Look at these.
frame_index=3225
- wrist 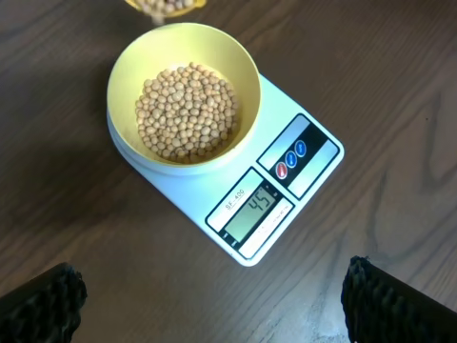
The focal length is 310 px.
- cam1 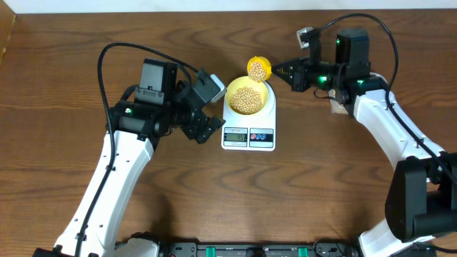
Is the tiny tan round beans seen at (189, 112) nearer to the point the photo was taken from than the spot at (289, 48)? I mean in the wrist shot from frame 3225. Yes
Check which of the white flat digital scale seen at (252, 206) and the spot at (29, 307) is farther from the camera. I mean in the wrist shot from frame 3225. The white flat digital scale seen at (252, 206)
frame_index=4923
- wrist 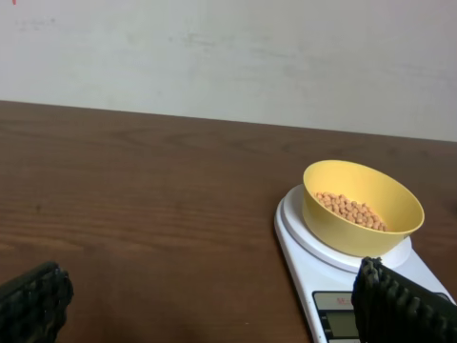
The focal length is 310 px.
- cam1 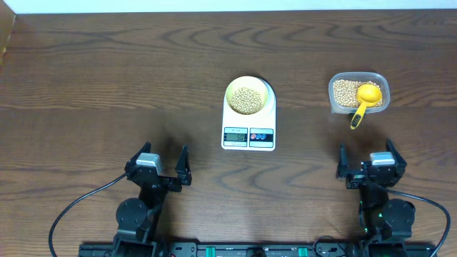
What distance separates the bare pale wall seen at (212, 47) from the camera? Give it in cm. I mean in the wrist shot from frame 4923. 55.3 cm
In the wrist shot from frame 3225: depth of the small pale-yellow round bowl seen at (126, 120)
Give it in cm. 25.4 cm
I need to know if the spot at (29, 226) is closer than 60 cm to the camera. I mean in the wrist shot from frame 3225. Yes
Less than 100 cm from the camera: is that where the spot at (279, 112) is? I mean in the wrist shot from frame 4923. Yes
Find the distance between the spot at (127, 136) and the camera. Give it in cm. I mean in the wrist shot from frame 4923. 49.7 cm
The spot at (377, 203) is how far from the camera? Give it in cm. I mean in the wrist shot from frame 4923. 35.9 cm
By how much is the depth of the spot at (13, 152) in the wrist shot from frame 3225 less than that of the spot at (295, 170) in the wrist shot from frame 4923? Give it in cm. 20.2 cm
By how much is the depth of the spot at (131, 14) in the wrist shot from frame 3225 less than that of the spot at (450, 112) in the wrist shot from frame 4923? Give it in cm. 38.0 cm
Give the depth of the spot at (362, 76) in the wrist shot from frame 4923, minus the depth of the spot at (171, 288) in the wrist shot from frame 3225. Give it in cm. 35.6 cm
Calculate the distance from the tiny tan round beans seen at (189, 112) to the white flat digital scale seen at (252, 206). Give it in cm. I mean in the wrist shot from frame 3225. 10.2 cm
